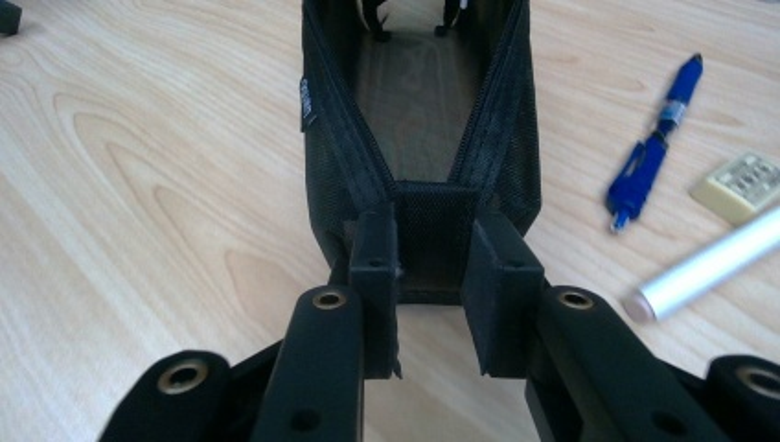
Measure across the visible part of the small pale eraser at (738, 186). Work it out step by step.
Physical span ~ 2.5 cm
Endpoints: (723, 165), (757, 212)
Apparent span = sqrt((757 - 723)**2 + (212 - 165)**2) = 58 px
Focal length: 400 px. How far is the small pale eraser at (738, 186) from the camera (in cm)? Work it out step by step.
Distance from the camera = focal length * physical span / apparent span = 400 * 2.5 / 58 = 17.2 cm
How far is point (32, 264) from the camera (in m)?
0.176
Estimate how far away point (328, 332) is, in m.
0.064
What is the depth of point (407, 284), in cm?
10.3
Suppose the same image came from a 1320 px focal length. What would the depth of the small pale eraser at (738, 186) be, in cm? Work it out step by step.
Distance from the camera = focal length * physical span / apparent span = 1320 * 2.5 / 58 = 56.9 cm
